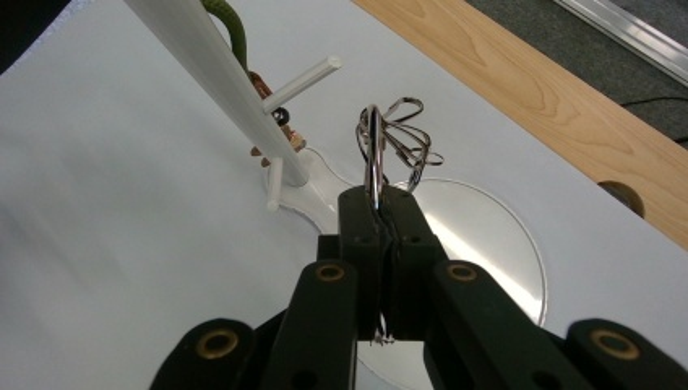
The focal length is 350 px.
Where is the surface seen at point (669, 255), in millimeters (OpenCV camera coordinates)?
(258, 48, 277)

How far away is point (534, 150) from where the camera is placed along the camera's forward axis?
30.7 centimetres

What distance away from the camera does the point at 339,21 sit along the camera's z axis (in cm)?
35.7

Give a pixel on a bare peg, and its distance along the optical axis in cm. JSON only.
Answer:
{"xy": [304, 83], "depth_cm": 17.2}

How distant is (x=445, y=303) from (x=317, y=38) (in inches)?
13.49

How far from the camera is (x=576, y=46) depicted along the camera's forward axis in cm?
100.4

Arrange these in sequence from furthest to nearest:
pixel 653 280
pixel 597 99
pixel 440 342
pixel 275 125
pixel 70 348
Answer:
pixel 597 99 → pixel 70 348 → pixel 653 280 → pixel 275 125 → pixel 440 342

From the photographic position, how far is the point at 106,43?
15.03 inches

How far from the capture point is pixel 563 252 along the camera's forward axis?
0.29 meters

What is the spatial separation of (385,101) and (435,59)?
0.261 feet

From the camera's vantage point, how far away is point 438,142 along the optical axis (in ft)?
1.04

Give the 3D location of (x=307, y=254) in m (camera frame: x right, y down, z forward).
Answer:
(-0.031, 0.052, 0.307)

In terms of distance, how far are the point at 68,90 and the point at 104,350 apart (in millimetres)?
270

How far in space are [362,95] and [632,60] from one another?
1.06m

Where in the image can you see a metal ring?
(374, 147)

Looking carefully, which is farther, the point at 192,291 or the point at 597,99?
the point at 597,99

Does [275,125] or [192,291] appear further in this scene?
[192,291]

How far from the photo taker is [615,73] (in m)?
0.98

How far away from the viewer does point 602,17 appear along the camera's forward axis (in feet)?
3.33
